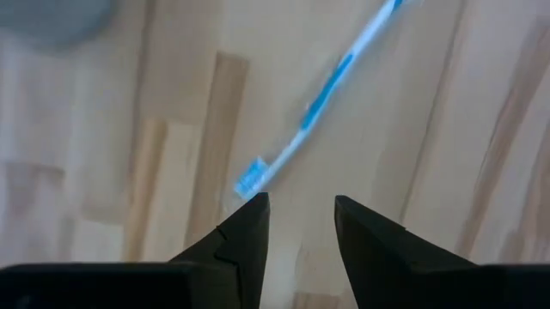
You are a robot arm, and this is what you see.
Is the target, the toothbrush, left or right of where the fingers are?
left
